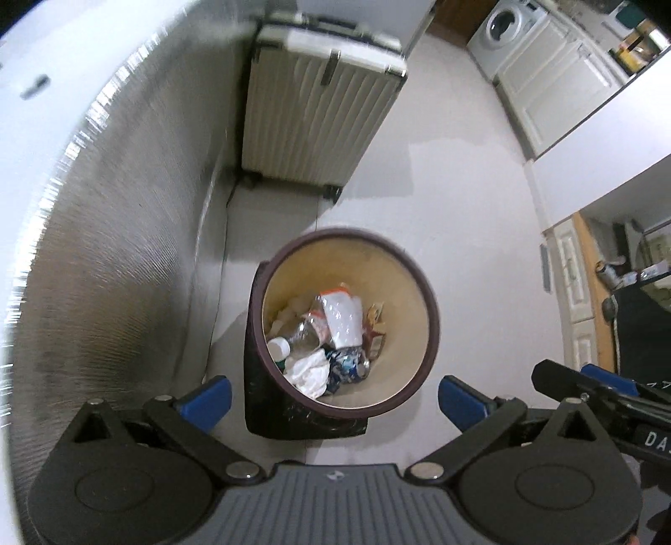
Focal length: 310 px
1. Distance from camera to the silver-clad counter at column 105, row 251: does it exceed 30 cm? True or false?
false
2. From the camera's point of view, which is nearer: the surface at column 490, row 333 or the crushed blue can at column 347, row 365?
crushed blue can at column 347, row 365
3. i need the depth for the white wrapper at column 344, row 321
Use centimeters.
51.6
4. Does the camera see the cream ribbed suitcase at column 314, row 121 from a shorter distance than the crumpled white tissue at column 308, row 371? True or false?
false
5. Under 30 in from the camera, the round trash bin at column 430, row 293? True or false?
true
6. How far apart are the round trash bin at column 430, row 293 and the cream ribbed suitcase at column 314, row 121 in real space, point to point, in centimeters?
54.5
